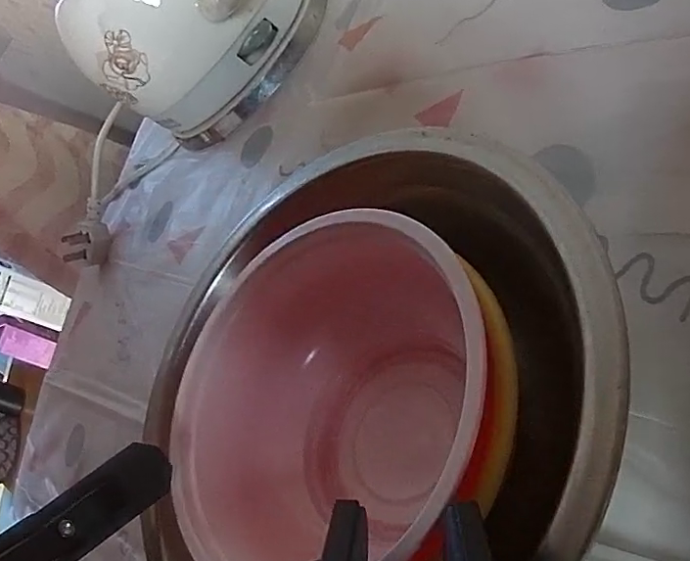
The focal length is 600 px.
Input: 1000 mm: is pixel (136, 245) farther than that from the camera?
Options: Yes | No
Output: No
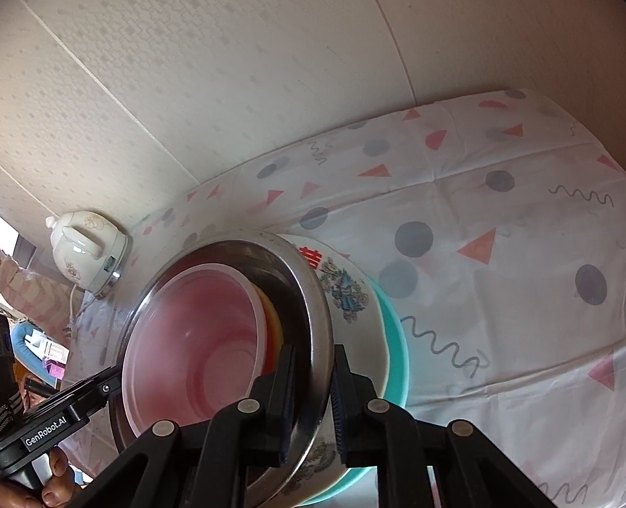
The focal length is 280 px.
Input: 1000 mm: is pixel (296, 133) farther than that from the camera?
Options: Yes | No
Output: No
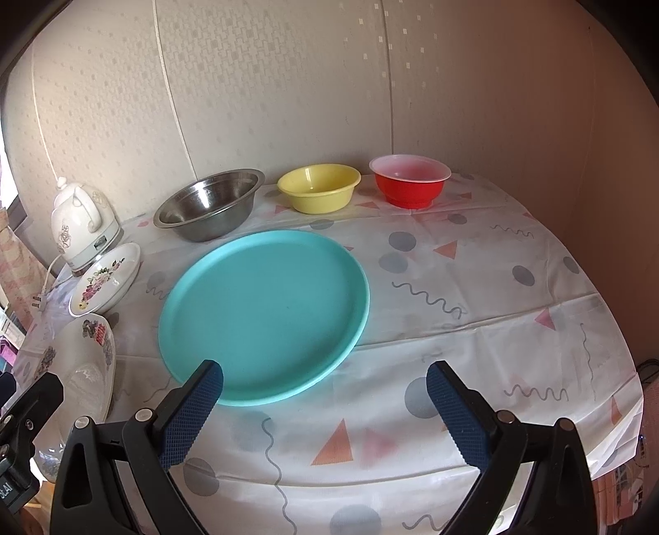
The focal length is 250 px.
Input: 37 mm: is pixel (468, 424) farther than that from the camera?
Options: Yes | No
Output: Yes
